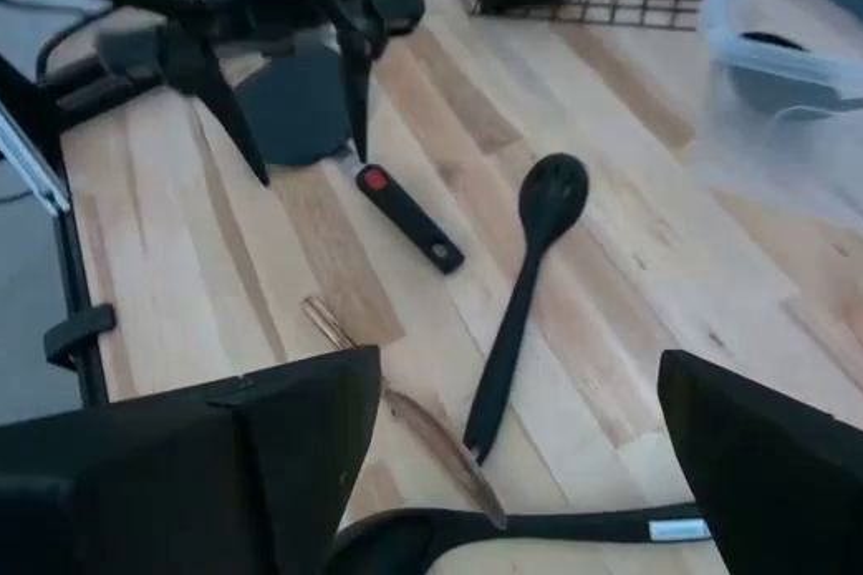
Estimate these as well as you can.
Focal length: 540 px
How far is the black utensil handle located at [376, 183] displaced sideways from the gripper fingers in metres? No need to be exact.
Answer:
0.09 meters to the left
To center the dark ladle located at [771, 91] on the gripper's axis, what sideways and vertical motion is required in metres? No need to be exact.
Answer:
0.17 meters to the right, 0.05 meters up
how far forward must the claw go to be level with the dark ladle located at [771, 91]
Report lengths in metres. No need to be exact.
Answer:
approx. 0.24 meters
Given the gripper's current pointing direction, how far ahead of the fingertips is the black utensil handle located at [376, 183] in metres? No need to be exact.
Answer:
approx. 0.36 meters
